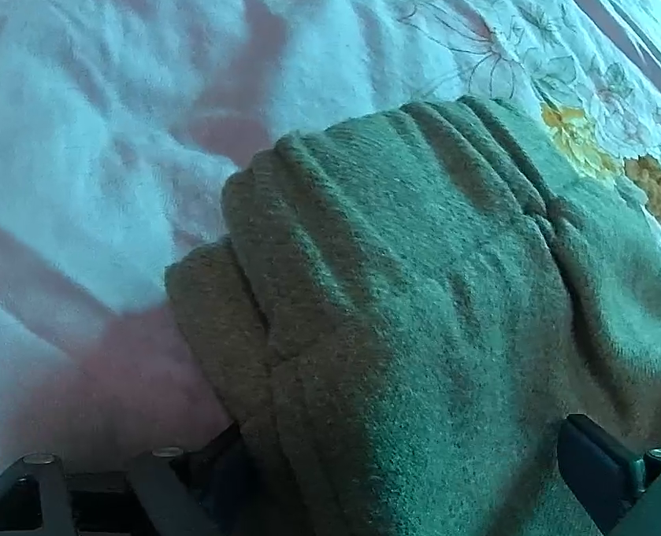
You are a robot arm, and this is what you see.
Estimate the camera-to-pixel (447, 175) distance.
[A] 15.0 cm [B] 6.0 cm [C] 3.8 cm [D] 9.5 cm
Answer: A
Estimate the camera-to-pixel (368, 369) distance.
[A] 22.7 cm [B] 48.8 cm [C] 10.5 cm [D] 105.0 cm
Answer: C
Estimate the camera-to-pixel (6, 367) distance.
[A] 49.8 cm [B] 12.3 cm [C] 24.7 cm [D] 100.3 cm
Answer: B
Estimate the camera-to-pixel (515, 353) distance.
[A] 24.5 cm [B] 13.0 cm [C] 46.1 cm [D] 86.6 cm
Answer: B
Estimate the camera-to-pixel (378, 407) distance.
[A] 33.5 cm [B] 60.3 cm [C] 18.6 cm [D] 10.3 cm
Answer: D
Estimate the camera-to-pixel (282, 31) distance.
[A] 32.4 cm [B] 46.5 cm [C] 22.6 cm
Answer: C
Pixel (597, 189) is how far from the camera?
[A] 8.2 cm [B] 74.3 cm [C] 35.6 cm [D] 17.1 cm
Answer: D
